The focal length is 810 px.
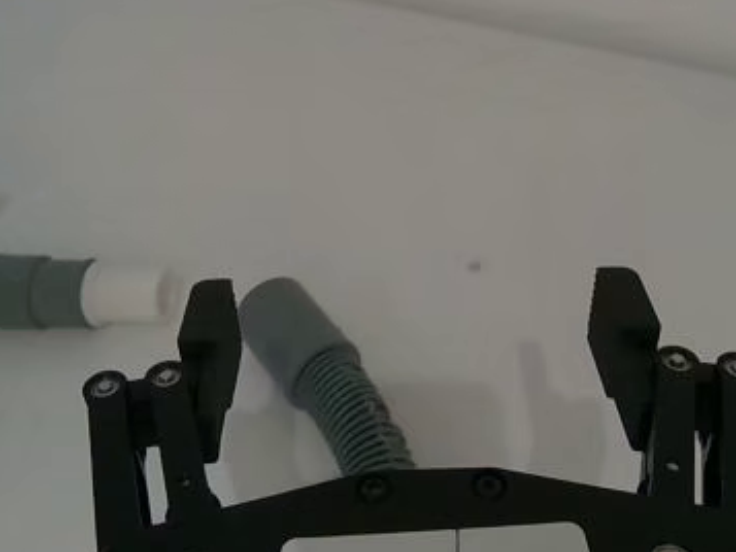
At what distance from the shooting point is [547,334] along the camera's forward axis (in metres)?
0.274

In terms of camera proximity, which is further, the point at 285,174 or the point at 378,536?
the point at 285,174

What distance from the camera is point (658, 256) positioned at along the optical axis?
0.957 ft

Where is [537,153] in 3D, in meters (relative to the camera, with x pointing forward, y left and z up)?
(0.333, -0.070, 0.051)

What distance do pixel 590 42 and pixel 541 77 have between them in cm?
3.8

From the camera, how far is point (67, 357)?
286mm

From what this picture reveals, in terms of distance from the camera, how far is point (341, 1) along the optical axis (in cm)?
42.5

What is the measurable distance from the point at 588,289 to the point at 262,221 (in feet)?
0.417

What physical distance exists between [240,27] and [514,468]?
275 mm

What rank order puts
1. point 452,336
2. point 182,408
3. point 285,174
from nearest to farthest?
point 182,408 < point 452,336 < point 285,174

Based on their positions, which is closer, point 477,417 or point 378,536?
point 378,536

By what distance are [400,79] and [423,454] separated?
191mm

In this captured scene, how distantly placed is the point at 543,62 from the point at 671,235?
0.118m

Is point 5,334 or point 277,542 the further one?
point 5,334

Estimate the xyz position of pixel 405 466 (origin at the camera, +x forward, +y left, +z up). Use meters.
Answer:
(0.223, -0.010, -0.051)

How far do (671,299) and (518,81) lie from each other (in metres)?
0.136

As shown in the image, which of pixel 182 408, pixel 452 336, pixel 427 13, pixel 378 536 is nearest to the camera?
pixel 378 536

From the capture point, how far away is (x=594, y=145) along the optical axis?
333mm

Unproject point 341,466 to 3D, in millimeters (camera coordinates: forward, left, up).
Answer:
(238, 8, -55)

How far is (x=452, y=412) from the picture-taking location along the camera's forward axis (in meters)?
0.259

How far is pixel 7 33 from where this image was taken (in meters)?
0.431

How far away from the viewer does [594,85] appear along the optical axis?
0.358 metres

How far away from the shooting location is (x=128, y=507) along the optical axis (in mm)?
132
